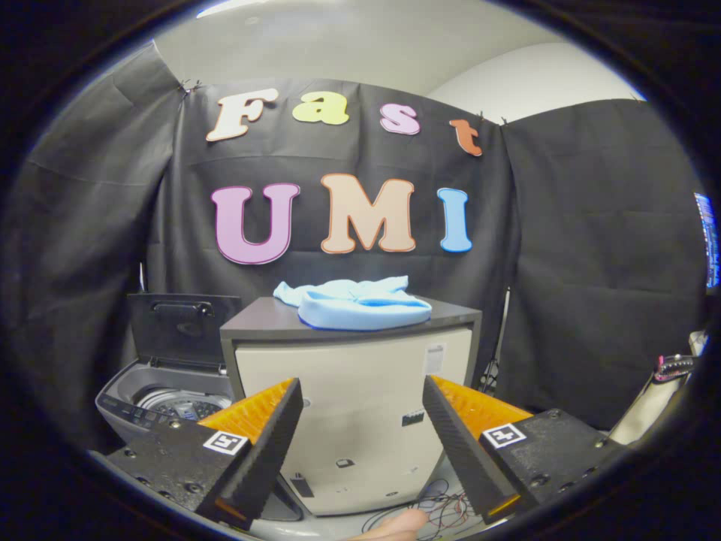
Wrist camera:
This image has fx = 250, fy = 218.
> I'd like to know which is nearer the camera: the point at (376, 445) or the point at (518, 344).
The point at (376, 445)
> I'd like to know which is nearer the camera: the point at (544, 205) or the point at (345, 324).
The point at (345, 324)
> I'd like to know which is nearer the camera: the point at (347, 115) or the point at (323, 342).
The point at (323, 342)
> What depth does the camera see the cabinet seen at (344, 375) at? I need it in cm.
28.1 centimetres
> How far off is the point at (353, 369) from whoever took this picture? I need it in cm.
28.4 centimetres
